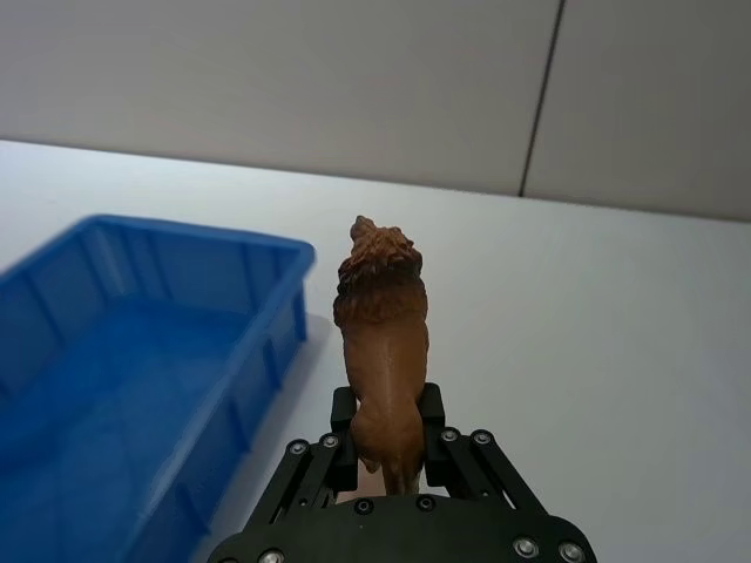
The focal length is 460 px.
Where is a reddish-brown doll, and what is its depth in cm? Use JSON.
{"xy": [381, 334], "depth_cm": 15.9}
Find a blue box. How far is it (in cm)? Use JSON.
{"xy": [189, 230], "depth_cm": 32.9}
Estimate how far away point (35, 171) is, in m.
0.556
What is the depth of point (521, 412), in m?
0.300
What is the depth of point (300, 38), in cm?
48.7
